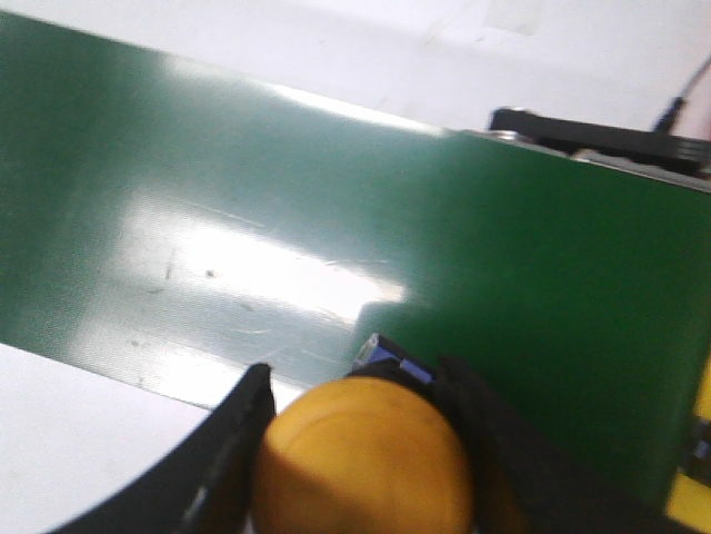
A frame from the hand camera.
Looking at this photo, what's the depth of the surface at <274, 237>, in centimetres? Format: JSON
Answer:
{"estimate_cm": 24.3}
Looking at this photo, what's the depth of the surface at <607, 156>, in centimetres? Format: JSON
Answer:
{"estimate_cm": 23.4}
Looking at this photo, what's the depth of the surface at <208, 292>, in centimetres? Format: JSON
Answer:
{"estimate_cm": 24.4}
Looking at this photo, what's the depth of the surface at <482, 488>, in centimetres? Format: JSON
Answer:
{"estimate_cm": 8.4}
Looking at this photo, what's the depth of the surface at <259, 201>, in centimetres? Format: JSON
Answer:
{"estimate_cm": 24.5}
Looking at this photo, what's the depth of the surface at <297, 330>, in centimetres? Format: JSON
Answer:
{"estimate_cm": 23.9}
